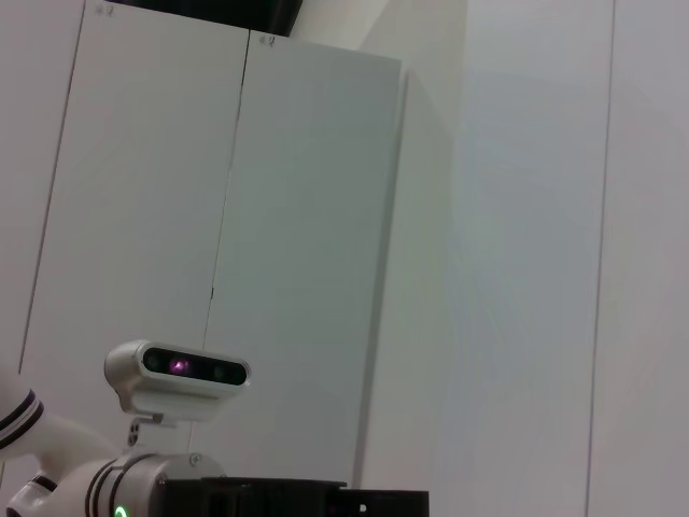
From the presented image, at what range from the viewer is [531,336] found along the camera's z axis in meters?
0.80

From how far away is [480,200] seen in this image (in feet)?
3.18

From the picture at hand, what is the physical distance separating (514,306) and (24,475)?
1.19 meters

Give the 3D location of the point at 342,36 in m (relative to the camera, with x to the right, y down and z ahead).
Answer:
(-0.031, -0.787, 2.286)

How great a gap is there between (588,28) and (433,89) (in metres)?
0.60

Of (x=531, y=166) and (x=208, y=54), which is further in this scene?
(x=208, y=54)

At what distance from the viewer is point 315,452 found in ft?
4.88

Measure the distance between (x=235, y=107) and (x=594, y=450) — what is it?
1.13m

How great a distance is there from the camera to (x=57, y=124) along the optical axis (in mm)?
1467

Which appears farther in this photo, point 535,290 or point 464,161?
point 464,161

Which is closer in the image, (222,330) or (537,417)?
(537,417)

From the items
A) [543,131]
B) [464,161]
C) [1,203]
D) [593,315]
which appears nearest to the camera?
[593,315]

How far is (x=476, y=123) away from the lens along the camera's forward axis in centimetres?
101.0

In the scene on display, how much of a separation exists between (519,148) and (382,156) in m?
0.67

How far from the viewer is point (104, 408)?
1.46 metres

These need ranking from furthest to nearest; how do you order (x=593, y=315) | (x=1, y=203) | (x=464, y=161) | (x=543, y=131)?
(x=1, y=203) > (x=464, y=161) > (x=543, y=131) > (x=593, y=315)

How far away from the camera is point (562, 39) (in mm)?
817

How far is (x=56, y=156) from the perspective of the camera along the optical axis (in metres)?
1.46

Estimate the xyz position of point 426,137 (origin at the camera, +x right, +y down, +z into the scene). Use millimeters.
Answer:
(156, -258, 1351)

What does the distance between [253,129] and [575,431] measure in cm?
105.1

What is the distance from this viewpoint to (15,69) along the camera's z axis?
146.5cm

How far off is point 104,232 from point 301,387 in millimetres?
562

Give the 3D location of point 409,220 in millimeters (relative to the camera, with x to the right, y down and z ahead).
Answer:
(123, -88, 1384)
